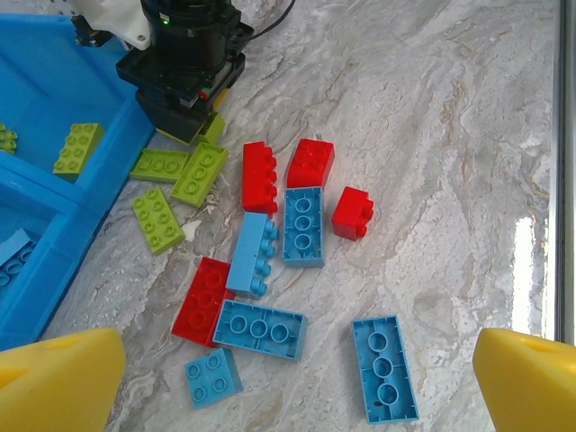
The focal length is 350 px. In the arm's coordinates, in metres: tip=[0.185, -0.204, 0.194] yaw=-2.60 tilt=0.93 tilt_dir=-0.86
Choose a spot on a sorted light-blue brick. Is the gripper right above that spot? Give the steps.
Sorted light-blue brick: at (384, 375)
Where the gripper would land: (354, 376)
Offset right in the picture ≈ 0.022 m
Offset up in the picture ≈ 0.000 m
Picture right, in the arm's axes = (cos(yaw), sin(yaw)) = (cos(-2.60), sin(-2.60)) = (-0.857, -0.516)
Picture up, in the arm's axes = (-sin(yaw), cos(yaw)) = (0.516, -0.857)
Move = offset right × picture right + offset up × picture up = 0.022 × (-0.857, -0.516) + 0.000 × (0.516, -0.857) = (-0.019, -0.011) m
New position = tip + move = (0.185, -0.204) + (-0.019, -0.011) = (0.166, -0.215) m
Distance to move = √((-0.019)² + (-0.011)²) = 0.022 m
Lined up (within 0.02 m)? 0.022 ≥ 0.02, so no
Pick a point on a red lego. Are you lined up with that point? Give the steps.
Red lego: at (196, 319)
Where the gripper would land: (354, 376)
Offset right in the picture ≈ -0.115 m
Offset up in the picture ≈ 0.040 m
Picture right, in the arm's axes = (cos(yaw), sin(yaw)) = (cos(-2.60), sin(-2.60)) = (-0.857, -0.516)
Picture up, in the arm's axes = (-sin(yaw), cos(yaw)) = (0.516, -0.857)
Move = offset right × picture right + offset up × picture up = -0.115 × (-0.857, -0.516) + 0.040 × (0.516, -0.857) = (0.119, 0.025) m
New position = tip + move = (0.185, -0.204) + (0.119, 0.025) = (0.304, -0.179) m
Distance to move = √(0.119² + 0.025²) = 0.122 m
Lined up (within 0.02 m)? 0.122 ≥ 0.02, so no
